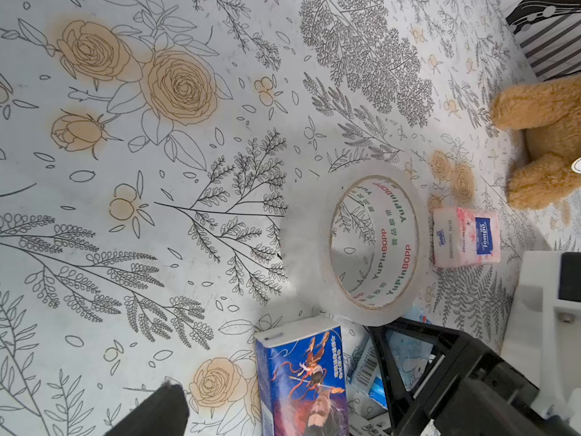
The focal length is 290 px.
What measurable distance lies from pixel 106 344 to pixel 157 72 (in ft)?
0.44

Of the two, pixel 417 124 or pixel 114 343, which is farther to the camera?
pixel 417 124

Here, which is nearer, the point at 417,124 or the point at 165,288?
the point at 165,288

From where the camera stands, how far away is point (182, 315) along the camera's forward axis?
16.9cm

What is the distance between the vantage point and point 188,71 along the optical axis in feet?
0.59

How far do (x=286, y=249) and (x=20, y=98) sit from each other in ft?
0.47

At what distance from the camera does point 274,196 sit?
20.0 cm

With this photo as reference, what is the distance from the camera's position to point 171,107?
0.569 feet

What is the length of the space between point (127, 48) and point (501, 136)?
39.5 cm

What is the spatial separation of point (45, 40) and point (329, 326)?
0.650 feet

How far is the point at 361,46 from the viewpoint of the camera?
9.65 inches

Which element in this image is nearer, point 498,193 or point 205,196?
point 205,196

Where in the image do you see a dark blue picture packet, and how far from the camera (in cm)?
(308, 395), 16.9 cm

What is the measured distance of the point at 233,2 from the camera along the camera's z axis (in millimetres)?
194

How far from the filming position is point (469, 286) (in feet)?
0.99

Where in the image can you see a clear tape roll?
[308, 245]

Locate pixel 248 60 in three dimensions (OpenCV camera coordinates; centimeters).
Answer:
(-2.6, -9.4, 19.7)

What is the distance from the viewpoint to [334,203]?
168 mm

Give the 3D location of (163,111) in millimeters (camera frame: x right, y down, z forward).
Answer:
(-69, -54, 171)
